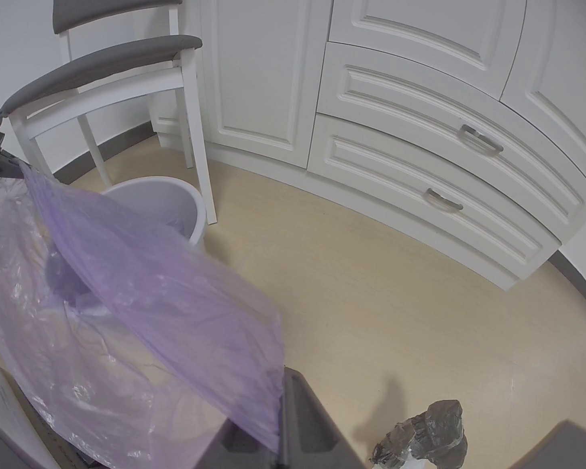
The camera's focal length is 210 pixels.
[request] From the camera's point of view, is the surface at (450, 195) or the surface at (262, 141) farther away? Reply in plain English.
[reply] The surface at (262, 141), I'd say.
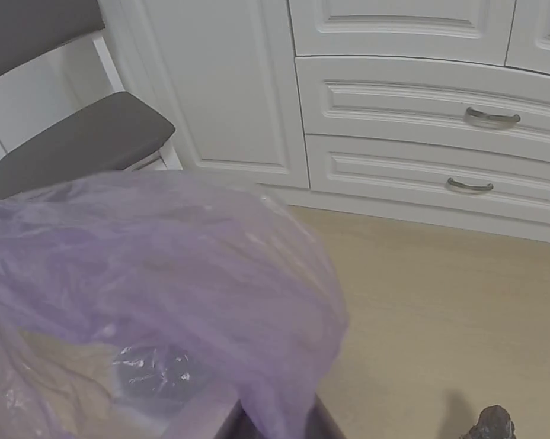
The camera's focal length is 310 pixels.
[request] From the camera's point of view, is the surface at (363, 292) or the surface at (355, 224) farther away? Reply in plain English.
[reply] The surface at (355, 224), I'd say.
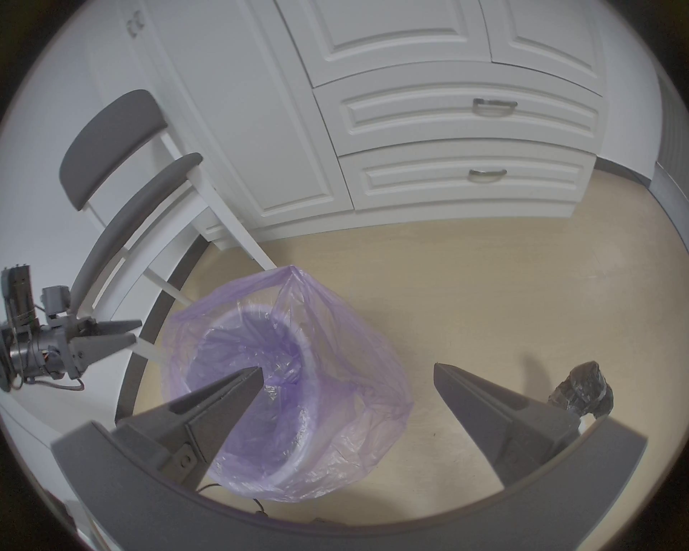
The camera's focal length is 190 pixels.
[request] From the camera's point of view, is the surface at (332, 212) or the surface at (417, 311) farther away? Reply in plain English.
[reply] The surface at (332, 212), I'd say.
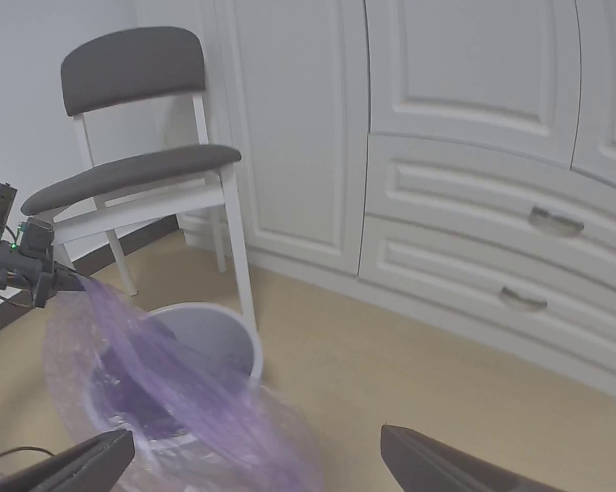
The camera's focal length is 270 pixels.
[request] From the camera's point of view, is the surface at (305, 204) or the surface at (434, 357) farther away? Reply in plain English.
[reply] The surface at (305, 204), I'd say.
